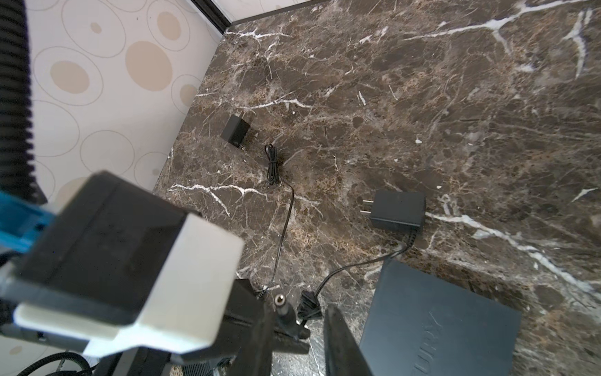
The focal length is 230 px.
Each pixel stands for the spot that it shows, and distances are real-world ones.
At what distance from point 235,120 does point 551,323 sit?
0.46 metres

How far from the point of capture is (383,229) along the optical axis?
0.835 feet

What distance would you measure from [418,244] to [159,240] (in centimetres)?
24.5

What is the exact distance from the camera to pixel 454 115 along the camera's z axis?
0.858 feet

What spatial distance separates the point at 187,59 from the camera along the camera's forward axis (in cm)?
64.2

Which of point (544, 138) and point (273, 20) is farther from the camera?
point (273, 20)

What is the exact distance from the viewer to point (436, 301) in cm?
20.1

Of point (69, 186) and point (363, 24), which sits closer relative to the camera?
point (363, 24)

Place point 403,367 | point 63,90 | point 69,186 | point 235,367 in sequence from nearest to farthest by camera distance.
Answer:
point 235,367 → point 403,367 → point 63,90 → point 69,186

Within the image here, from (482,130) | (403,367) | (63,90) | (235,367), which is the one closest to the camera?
(235,367)

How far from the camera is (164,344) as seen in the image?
0.06m

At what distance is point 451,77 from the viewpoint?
10.86 inches

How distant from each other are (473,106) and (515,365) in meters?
0.23

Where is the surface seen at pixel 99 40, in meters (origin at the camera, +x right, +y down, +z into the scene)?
(-0.436, -0.299, 0.501)

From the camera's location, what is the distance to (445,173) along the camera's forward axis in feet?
0.81

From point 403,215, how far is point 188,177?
1.485ft

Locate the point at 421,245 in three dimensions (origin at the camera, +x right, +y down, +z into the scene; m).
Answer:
(0.125, 0.056, 0.241)

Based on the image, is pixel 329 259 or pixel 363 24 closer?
pixel 329 259

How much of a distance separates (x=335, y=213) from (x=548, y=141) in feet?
0.70

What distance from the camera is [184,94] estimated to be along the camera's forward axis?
0.66m

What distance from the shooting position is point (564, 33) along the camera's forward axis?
0.23 m

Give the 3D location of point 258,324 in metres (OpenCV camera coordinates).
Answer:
(-0.015, 0.045, 0.083)

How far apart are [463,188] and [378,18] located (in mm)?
278
